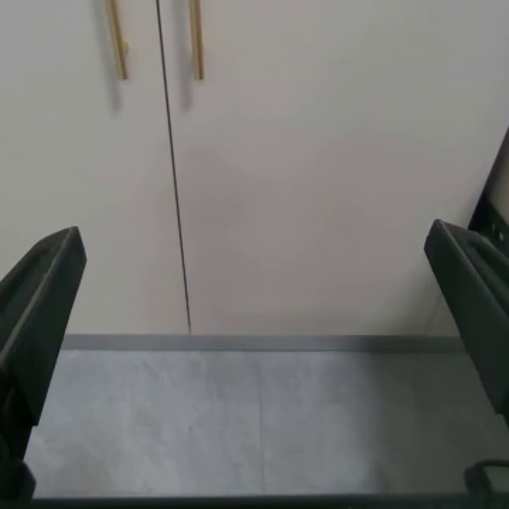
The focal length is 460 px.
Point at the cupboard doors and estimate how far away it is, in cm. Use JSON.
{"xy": [197, 156], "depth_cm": 57.9}
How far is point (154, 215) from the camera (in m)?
0.642
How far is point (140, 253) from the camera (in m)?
0.688
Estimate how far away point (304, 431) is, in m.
0.798
